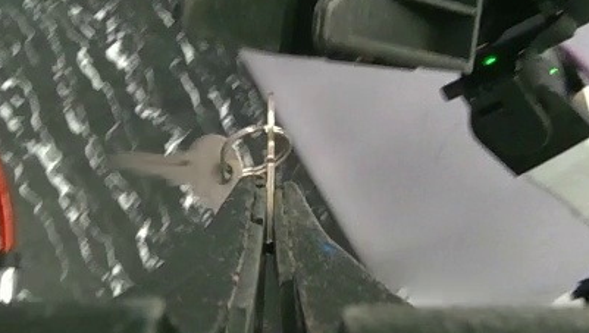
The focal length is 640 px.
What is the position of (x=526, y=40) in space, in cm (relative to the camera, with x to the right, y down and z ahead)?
(12.5, -6.9, 34.1)

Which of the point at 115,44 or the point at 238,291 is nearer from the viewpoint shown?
the point at 238,291

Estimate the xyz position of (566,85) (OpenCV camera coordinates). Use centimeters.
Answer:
(15.6, -4.7, 36.6)

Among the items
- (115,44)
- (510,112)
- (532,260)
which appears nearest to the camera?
(510,112)

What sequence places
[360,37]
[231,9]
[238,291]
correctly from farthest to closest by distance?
1. [231,9]
2. [360,37]
3. [238,291]

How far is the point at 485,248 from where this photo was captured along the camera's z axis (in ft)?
2.888

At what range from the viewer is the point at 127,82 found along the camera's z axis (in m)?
0.767

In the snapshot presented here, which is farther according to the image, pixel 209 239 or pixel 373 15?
pixel 373 15

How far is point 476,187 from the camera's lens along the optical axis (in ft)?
2.827

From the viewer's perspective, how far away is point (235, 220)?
116 mm

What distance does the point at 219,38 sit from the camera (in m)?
0.254

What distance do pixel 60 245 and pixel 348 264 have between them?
565 mm

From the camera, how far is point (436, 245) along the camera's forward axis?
915 millimetres

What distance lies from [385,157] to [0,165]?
0.520 metres

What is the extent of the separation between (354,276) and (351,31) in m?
0.135

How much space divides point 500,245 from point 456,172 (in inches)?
4.45

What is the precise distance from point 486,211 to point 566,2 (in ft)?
1.874

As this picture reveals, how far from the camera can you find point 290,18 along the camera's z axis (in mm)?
294

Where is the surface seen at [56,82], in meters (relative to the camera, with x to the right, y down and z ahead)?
(-0.263, -0.093, 0.689)

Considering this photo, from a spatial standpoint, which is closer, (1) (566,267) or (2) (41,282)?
(2) (41,282)

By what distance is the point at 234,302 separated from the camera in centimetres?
7.9

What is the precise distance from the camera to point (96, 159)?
681mm
